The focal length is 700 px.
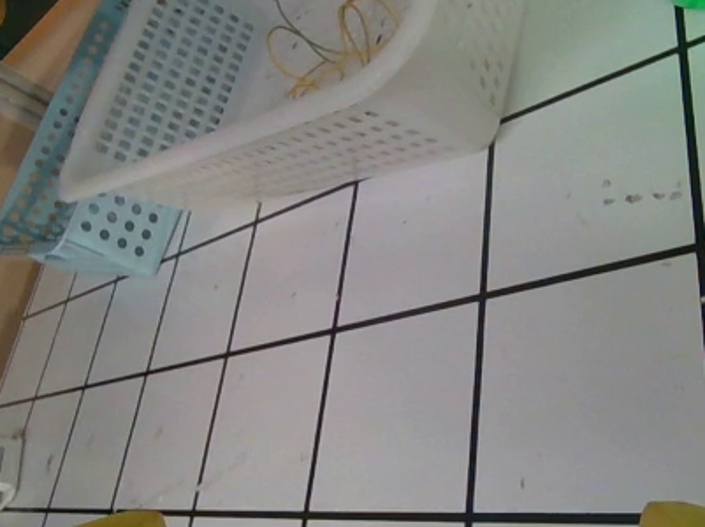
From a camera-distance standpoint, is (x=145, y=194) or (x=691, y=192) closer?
(x=691, y=192)

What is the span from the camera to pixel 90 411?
0.56m

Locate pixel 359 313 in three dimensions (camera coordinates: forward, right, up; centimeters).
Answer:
(38.1, 0.4, -2.8)

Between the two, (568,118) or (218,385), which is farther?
(218,385)

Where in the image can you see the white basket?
(280, 150)

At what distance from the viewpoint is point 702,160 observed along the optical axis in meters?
0.27

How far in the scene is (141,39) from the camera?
1.800 feet

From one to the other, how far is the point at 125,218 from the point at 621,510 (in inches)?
17.18

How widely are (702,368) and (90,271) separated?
542 millimetres

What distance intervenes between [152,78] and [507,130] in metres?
0.31

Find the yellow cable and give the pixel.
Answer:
(343, 14)

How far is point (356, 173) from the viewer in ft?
1.34

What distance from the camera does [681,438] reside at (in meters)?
0.23

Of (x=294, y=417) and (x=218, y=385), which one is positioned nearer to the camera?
(x=294, y=417)

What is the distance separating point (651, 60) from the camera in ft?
1.02

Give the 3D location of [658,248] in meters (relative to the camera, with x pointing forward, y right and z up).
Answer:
(0.269, 0.121, 0.006)

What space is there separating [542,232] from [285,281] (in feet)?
0.60

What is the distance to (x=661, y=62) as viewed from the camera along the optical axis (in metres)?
0.31

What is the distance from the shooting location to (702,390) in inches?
9.25

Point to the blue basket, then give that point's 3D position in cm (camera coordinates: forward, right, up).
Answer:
(87, 218), at (53.2, -19.9, 3.3)
